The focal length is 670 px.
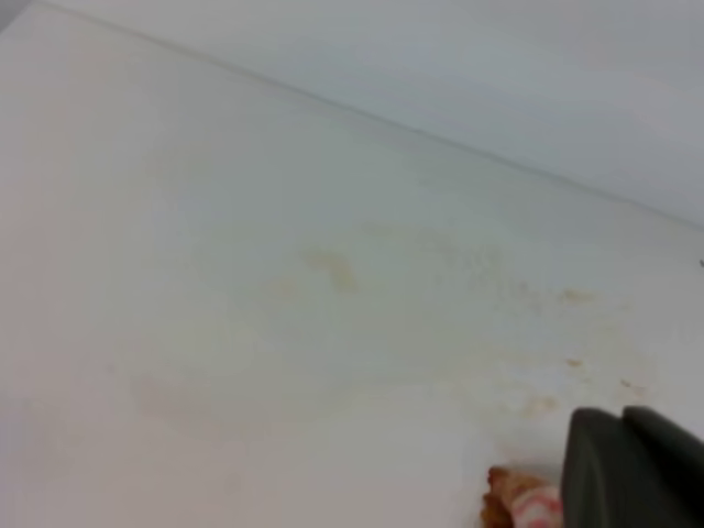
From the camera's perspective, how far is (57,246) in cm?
49.1

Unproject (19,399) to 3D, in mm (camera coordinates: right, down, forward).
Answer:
(-208, 75, 437)

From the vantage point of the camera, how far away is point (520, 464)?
0.391m

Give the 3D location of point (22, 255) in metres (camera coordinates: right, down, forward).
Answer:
(-0.230, -0.020, 0.490)

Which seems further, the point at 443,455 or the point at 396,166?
the point at 396,166

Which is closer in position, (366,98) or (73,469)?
(73,469)

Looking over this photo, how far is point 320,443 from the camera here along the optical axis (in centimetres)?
40.7

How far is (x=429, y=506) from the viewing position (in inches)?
15.14

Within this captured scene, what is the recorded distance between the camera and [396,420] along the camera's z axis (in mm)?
409

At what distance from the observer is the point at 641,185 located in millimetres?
449

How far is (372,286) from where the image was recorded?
0.453 meters

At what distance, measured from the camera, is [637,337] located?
0.420m

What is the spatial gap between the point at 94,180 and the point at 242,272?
0.148 metres

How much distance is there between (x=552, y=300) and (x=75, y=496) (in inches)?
12.60

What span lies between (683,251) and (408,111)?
8.36 inches

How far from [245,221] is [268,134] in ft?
0.263

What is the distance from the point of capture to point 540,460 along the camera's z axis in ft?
1.283

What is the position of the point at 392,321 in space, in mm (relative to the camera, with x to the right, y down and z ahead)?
(34, 25, 440)

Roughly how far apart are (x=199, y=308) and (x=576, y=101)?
0.279 metres

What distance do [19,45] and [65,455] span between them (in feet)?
1.247
